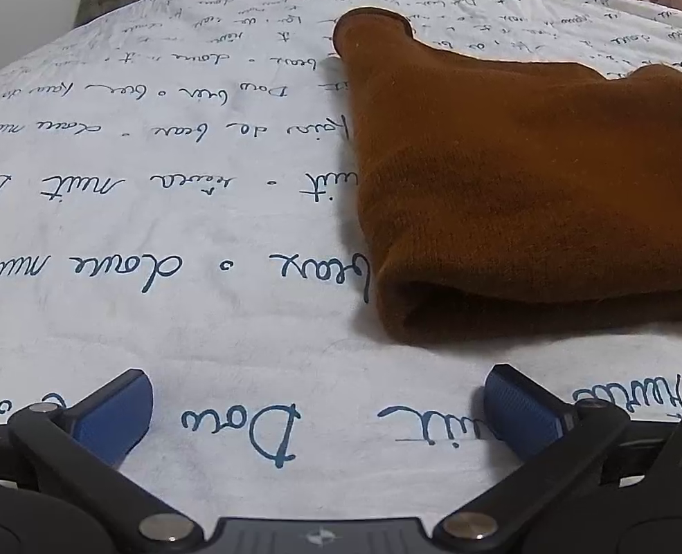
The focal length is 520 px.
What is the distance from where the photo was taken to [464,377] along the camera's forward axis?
0.486 ft

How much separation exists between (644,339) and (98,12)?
1.206 metres

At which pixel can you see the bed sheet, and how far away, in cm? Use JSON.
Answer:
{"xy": [50, 220], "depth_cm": 20.8}

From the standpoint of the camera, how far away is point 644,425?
90 mm

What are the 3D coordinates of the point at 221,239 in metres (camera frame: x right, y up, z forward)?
(-0.047, 0.014, 0.198)

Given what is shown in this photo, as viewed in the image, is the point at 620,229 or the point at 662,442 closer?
the point at 662,442

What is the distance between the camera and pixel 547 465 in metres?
0.076

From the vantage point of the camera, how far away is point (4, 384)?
0.447 ft

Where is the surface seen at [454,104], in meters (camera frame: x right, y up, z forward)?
(0.049, 0.073, 0.209)

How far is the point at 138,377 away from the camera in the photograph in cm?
12.8

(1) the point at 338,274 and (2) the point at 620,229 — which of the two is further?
(1) the point at 338,274

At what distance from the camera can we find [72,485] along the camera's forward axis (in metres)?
0.068

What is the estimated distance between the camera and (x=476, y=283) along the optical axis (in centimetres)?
14.8

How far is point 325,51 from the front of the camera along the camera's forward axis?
40.0cm

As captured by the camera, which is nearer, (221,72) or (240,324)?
(240,324)

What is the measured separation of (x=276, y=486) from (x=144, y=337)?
0.225ft

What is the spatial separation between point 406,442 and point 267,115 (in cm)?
22.8
